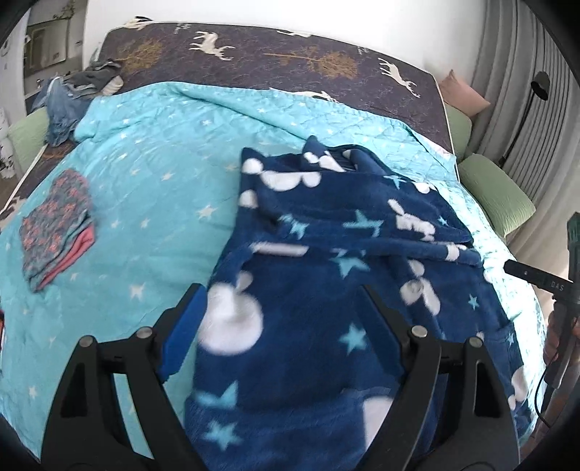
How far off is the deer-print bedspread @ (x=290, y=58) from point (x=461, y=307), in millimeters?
1046 mm
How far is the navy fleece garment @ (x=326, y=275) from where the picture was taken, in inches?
7.8 in
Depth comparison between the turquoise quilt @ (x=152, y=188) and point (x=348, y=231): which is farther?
the turquoise quilt @ (x=152, y=188)
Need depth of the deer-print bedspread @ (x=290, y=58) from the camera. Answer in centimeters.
77.6 cm
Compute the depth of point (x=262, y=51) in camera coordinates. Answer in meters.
0.762 m
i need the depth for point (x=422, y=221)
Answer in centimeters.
25.5 cm
